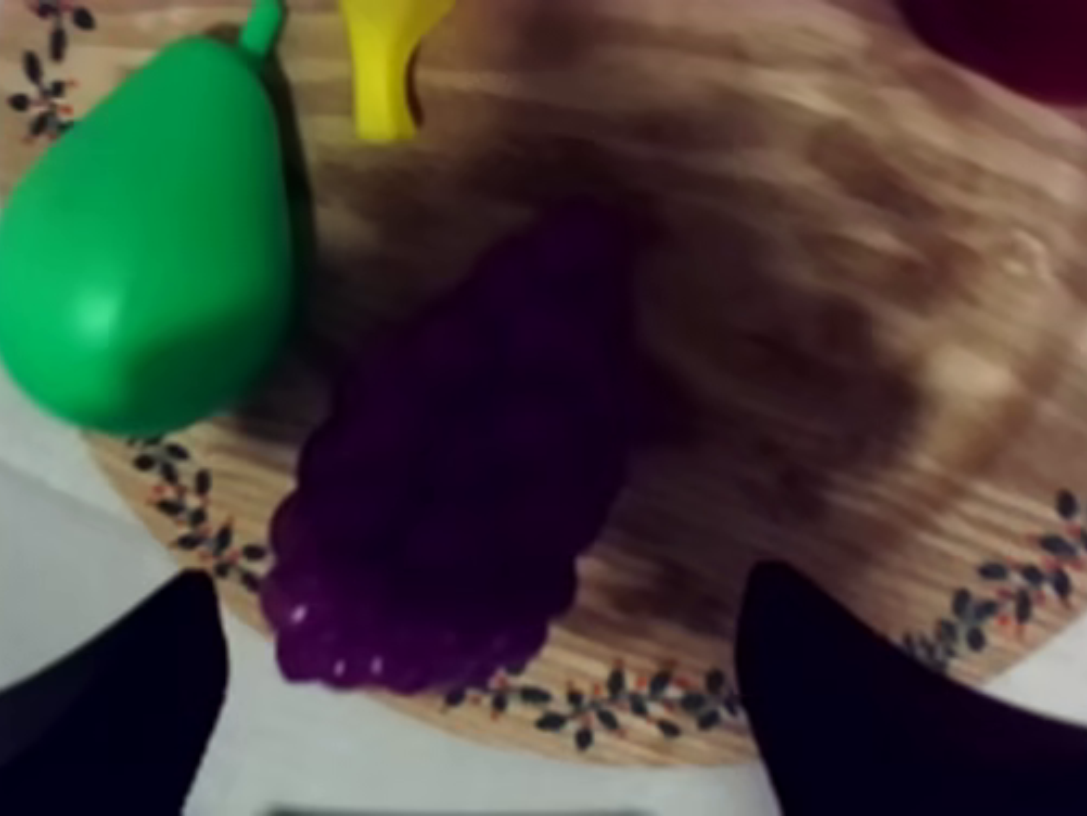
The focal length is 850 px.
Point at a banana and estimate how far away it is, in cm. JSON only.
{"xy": [378, 57], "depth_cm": 14.9}
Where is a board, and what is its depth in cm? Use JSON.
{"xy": [845, 283], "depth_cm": 16.0}
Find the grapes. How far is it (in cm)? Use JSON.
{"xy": [456, 467], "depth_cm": 14.5}
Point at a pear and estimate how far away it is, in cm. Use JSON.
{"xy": [142, 237], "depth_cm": 13.7}
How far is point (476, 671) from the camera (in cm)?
16.6
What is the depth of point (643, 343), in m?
0.175
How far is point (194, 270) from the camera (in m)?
0.144
